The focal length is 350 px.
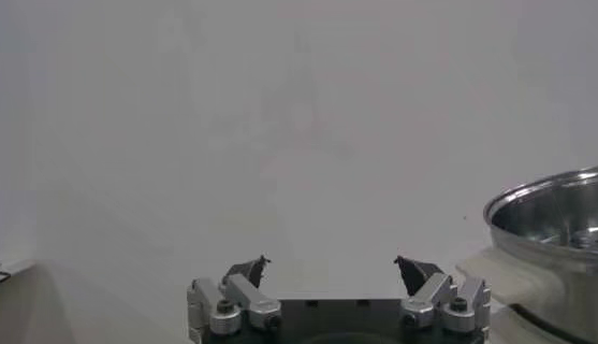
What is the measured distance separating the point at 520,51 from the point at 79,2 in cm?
73.4

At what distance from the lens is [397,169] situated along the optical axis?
2.047ft

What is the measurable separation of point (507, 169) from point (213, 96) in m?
0.542

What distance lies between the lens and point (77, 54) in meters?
0.568

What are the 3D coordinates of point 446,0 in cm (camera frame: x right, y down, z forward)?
(25.1, -29.2, 59.8)

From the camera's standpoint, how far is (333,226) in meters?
0.628

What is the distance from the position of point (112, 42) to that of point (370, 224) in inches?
20.48

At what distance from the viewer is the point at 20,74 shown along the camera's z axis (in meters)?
0.567

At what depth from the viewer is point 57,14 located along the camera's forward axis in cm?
56.0

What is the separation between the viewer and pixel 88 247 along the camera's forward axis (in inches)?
23.80

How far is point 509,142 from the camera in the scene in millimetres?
632

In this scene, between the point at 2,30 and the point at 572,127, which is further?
the point at 572,127

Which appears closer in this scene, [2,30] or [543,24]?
[2,30]

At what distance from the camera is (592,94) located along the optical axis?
2.073 ft

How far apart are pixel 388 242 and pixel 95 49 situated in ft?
1.912

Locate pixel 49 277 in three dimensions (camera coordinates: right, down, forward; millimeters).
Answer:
(-424, 180, 607)

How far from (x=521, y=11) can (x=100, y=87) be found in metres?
0.722

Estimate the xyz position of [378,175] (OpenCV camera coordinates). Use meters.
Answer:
(0.141, 0.007, 0.623)

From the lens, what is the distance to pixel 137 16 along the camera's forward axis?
56.7cm

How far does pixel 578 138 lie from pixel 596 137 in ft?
0.123
